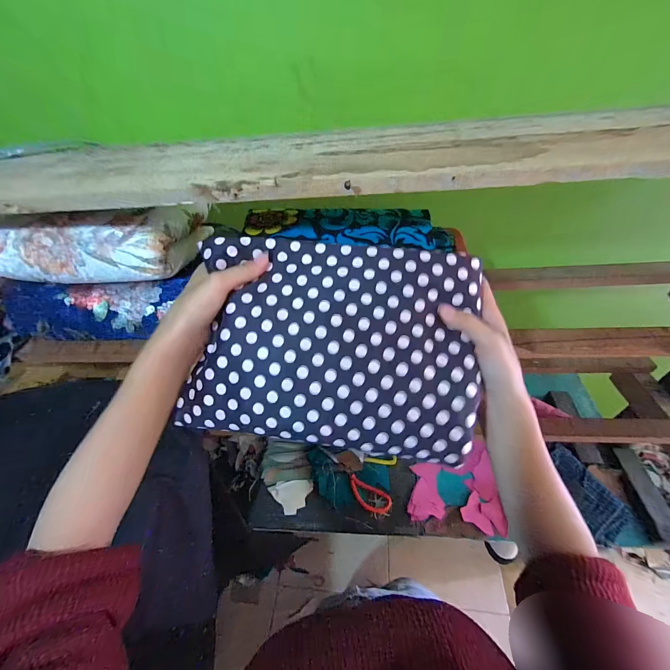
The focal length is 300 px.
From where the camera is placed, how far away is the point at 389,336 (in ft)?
0.872

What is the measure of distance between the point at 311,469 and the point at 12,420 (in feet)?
2.152

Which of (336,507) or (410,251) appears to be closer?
(410,251)

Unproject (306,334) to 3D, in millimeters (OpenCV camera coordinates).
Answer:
(-25, 0, 264)

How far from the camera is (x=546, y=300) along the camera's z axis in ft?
2.298

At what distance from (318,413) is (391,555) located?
3.689 feet

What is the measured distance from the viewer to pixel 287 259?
0.290 meters

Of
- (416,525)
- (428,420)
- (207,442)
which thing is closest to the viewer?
(428,420)

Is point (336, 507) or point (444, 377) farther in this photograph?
point (336, 507)

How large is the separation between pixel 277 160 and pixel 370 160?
0.313 feet

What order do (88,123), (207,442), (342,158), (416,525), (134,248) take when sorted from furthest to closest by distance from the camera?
(207,442), (416,525), (88,123), (134,248), (342,158)

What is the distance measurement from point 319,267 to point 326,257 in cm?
1.2

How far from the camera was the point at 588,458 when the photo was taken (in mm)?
735

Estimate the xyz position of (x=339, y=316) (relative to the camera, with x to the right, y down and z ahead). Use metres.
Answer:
(0.004, -0.017, 0.266)

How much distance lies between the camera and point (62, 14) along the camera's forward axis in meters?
0.463

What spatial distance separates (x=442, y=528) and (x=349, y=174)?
2.402 feet

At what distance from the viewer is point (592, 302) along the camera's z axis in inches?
25.54

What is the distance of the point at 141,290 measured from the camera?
1.330 ft

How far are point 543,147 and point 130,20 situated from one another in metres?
0.727

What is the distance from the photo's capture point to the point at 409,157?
282 mm

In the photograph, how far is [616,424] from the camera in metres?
0.673

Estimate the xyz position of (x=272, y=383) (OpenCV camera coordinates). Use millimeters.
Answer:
(-55, 43, 262)

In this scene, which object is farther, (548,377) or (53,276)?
(548,377)
